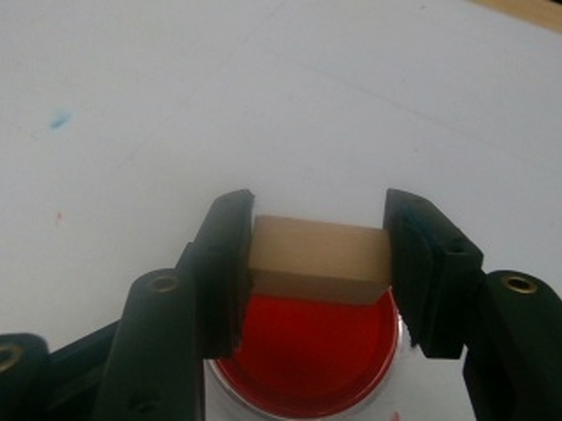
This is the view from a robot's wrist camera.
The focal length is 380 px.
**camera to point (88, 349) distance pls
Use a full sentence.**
The photo places point (88, 349) at a depth of 2.5in.

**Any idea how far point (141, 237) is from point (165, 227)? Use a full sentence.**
In the real scene, point (141, 237) and point (165, 227) are separated by 0.5in, point to point.

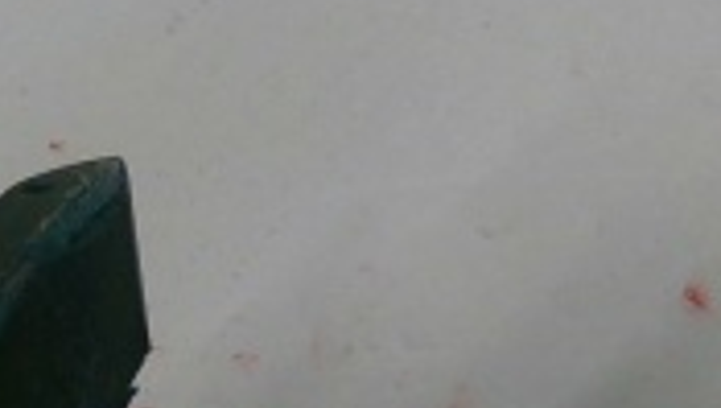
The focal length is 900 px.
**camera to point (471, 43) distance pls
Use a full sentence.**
The photo places point (471, 43) at a depth of 7.2in.

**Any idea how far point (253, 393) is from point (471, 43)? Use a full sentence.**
In the real scene, point (253, 393) and point (471, 43) are separated by 3.2in, point to point.

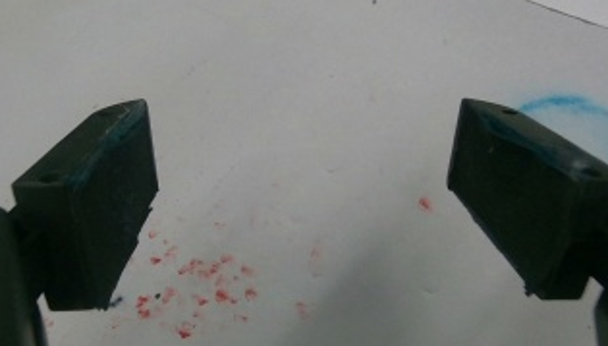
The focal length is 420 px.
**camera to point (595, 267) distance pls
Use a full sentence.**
The photo places point (595, 267) at a depth of 3.1in.

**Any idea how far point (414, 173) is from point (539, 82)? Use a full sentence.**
In the real scene, point (414, 173) and point (539, 82) are separated by 2.5in, point to point.

